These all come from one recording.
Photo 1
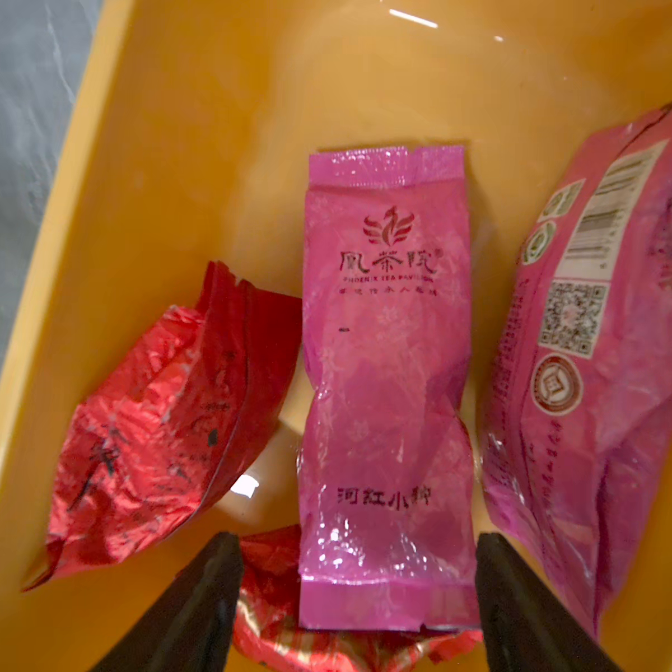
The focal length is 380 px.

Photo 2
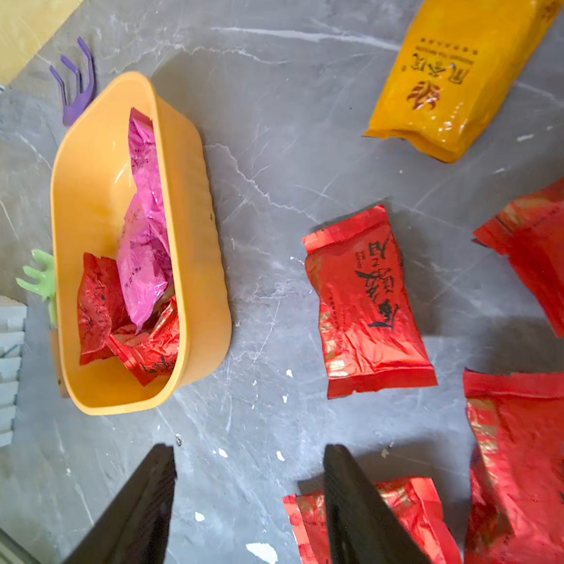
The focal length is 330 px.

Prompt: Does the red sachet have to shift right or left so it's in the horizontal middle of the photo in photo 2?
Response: left

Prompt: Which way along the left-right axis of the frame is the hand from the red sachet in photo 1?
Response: right

